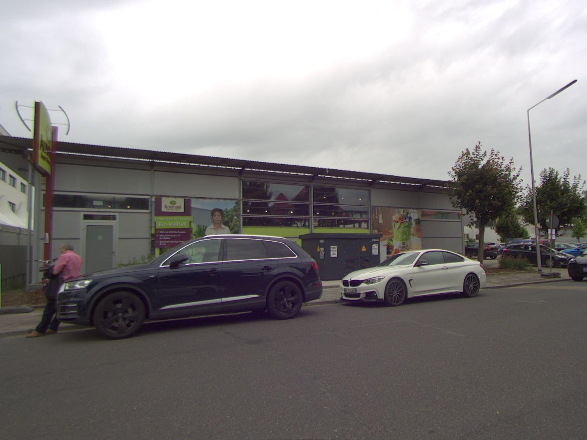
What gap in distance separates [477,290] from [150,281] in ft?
30.2

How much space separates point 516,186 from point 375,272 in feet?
49.6

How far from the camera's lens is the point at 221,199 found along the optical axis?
53.9ft

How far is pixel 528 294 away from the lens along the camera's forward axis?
8.95m

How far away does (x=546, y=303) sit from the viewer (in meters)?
7.73

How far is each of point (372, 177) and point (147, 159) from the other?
11324mm

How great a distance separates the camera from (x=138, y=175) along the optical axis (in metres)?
15.1

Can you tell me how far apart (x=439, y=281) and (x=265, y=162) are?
9.71 meters

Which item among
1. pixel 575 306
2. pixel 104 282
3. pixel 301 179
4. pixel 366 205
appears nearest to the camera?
pixel 104 282

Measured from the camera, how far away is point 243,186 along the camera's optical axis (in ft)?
69.2

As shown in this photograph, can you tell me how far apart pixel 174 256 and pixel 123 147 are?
32.1 feet

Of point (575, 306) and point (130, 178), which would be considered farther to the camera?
point (130, 178)

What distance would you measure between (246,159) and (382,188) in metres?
8.51

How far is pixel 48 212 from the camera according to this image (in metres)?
13.7

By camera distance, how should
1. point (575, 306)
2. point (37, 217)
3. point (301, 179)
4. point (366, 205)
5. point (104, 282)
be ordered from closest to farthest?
point (104, 282), point (575, 306), point (37, 217), point (301, 179), point (366, 205)

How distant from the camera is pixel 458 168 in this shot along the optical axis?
19000 millimetres

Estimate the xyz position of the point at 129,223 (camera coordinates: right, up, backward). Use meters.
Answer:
(-6.56, -0.15, -14.87)

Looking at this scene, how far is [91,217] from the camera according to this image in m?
14.3

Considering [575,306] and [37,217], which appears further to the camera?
[37,217]

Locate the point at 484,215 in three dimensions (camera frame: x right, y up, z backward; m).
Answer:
(10.49, 0.25, -19.27)

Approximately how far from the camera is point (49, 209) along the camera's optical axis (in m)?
13.8

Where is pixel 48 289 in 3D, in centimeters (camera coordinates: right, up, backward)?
(-443, -122, -679)

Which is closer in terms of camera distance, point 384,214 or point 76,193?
point 76,193
